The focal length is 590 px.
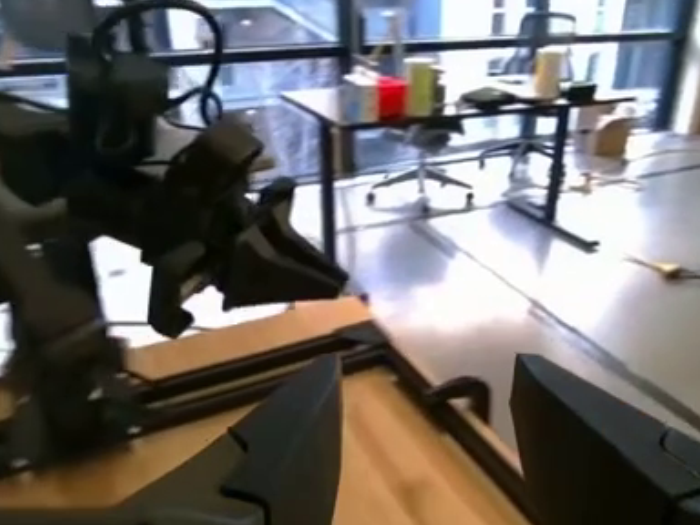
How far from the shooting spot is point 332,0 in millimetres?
3679

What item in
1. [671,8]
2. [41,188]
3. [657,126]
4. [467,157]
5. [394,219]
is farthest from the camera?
[657,126]

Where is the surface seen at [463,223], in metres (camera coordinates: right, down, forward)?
(0.678, -0.232, 3.469)

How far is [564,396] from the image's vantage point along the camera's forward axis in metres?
0.08

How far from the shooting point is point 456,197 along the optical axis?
12.529 ft

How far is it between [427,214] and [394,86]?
134.7cm

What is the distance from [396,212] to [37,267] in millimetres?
3123

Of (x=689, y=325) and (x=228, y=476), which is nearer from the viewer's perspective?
(x=228, y=476)

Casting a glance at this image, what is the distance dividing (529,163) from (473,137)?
1.548 feet

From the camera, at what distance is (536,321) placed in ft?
8.06

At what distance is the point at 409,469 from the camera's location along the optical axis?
23.71 inches

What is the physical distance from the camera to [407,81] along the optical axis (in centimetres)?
235.7

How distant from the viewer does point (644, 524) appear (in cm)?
6.1

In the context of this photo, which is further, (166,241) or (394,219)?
(394,219)

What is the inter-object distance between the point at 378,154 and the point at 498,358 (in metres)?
2.05

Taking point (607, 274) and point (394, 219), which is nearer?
point (607, 274)

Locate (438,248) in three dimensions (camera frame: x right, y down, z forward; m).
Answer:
(0.479, -0.074, 3.153)

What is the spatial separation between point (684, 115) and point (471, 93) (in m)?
3.46

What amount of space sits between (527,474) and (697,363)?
245.0 cm

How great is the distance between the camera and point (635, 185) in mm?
3976

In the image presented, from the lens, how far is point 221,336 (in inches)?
32.40

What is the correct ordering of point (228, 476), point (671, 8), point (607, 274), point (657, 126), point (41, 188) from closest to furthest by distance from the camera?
point (228, 476), point (41, 188), point (607, 274), point (671, 8), point (657, 126)

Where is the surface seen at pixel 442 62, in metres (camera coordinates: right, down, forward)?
(0.643, -1.383, 4.079)
